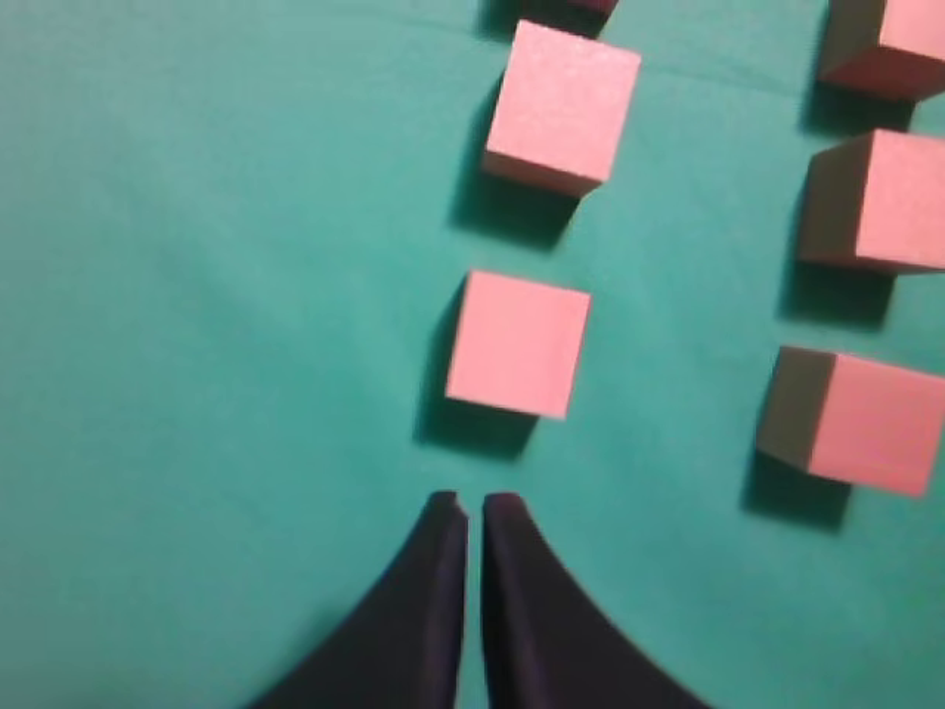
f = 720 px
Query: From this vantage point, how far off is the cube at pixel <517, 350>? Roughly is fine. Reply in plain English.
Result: Measured from the camera, the cube at pixel <517, 350> is 0.17 m away.
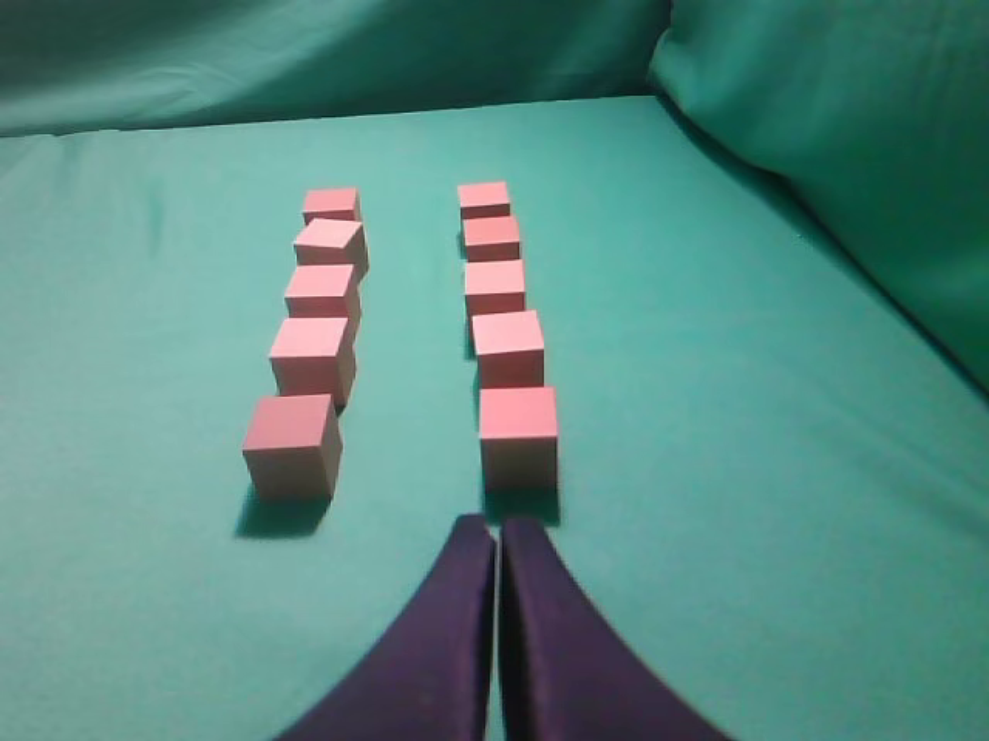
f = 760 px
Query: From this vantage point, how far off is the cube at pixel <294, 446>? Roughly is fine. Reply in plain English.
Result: Measured from the camera, the cube at pixel <294, 446> is 0.28 m away.
